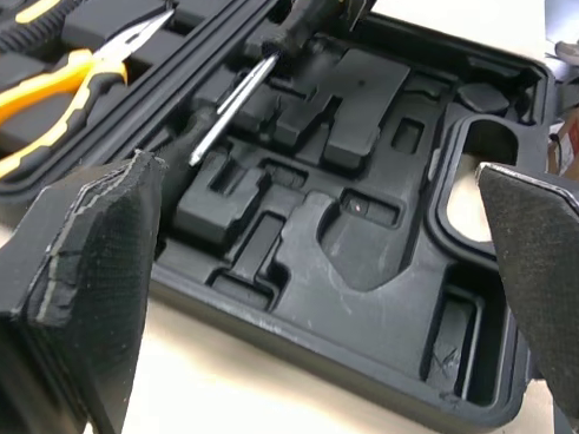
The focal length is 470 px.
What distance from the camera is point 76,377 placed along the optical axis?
0.202 ft

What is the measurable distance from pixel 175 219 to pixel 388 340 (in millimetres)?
101

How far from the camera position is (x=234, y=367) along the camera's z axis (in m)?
0.187

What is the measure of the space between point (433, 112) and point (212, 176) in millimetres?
141

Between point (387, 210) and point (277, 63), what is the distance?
0.365 ft

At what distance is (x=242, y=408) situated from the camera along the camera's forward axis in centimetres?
17.8

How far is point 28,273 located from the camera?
58 millimetres

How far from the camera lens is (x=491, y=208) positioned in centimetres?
9.6

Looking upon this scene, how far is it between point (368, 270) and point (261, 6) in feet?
0.624

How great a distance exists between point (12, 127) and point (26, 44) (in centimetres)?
6.6

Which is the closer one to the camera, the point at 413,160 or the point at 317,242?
the point at 317,242

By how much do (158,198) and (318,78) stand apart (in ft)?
0.632

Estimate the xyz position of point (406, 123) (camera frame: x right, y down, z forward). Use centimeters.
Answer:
(6.7, -5.5, 26.6)

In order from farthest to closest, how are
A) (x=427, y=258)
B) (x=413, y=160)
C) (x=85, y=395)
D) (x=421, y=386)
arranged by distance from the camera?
1. (x=413, y=160)
2. (x=427, y=258)
3. (x=421, y=386)
4. (x=85, y=395)

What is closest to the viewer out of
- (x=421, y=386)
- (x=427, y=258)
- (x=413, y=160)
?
(x=421, y=386)

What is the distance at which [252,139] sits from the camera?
0.788 ft

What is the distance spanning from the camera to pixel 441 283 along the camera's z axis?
18.3 centimetres

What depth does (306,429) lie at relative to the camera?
17.6cm

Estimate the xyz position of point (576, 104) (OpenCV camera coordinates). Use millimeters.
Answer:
(157, -62, 248)

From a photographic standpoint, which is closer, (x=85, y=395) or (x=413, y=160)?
(x=85, y=395)

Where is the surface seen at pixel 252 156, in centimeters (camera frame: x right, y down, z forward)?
(-1.9, -3.1, 23.4)

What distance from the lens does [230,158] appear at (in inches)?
8.62

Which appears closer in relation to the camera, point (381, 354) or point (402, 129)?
point (381, 354)
